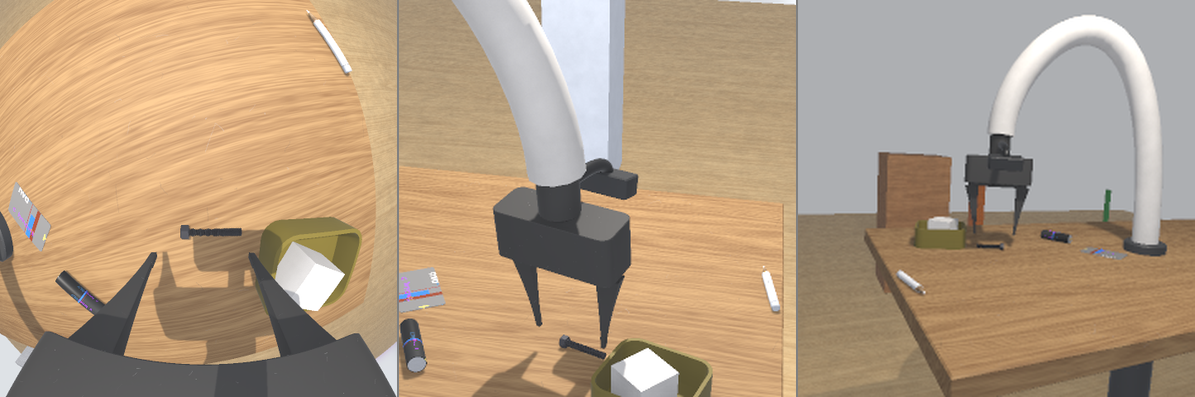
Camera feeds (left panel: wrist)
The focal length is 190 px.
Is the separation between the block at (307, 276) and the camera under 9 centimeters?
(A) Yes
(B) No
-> (B) No
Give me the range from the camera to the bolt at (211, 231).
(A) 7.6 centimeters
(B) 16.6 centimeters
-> (B) 16.6 centimeters
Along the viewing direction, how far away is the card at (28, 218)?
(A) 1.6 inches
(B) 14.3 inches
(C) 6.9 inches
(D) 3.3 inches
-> (C) 6.9 inches
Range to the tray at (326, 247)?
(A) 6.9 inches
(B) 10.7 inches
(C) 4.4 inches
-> (A) 6.9 inches
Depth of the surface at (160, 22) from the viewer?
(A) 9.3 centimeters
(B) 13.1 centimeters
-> (B) 13.1 centimeters
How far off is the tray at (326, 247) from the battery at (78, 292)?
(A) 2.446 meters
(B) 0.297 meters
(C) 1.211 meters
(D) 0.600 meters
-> (B) 0.297 meters
